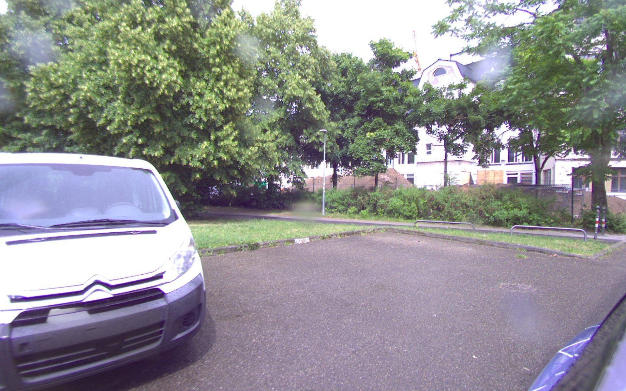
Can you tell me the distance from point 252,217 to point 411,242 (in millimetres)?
8898

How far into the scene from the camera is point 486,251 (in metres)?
7.88

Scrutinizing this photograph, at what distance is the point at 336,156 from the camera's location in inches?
803

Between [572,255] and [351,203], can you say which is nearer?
[572,255]

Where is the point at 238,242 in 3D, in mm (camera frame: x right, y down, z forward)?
(-1720, 1196, 7917)

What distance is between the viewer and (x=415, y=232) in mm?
10696

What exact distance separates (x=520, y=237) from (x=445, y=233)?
2.11 m

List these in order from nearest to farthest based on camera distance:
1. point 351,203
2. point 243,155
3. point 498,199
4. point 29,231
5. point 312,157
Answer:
point 29,231
point 243,155
point 498,199
point 351,203
point 312,157

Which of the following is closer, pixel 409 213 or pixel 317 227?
pixel 317 227

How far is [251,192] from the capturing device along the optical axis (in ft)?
81.3

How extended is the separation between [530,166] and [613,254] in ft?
132

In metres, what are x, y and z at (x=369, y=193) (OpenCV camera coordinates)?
(3.31, 0.09, 17.69)

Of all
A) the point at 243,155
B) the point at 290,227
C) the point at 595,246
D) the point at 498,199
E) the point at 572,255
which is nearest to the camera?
the point at 572,255

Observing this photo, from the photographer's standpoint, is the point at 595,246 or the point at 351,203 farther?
the point at 351,203

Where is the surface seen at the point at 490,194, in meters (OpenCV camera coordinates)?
(8.11, 0.12, 14.48)

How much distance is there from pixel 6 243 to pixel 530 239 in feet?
34.9

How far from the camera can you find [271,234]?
9623 mm

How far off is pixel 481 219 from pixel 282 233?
32.2 ft

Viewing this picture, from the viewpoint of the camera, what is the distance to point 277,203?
68.5ft

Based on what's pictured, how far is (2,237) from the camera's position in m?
2.52

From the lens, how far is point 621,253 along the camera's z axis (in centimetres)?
796

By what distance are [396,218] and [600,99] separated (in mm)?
8653

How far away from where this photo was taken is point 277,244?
853cm
